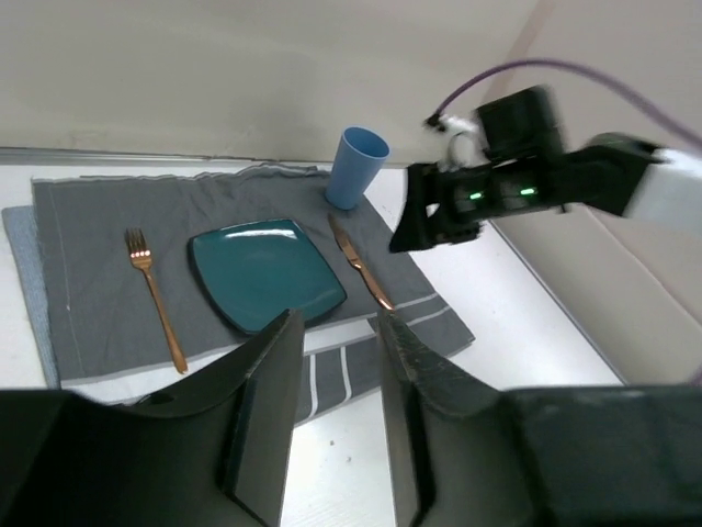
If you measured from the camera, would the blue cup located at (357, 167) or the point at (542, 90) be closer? The point at (542, 90)
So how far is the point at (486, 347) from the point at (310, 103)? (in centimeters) ~51.8cm
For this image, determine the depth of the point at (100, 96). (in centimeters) ~59.4cm
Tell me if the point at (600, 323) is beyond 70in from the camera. Nope
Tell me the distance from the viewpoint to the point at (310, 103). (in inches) ~30.2in
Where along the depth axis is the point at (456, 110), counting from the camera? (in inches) ~37.8in
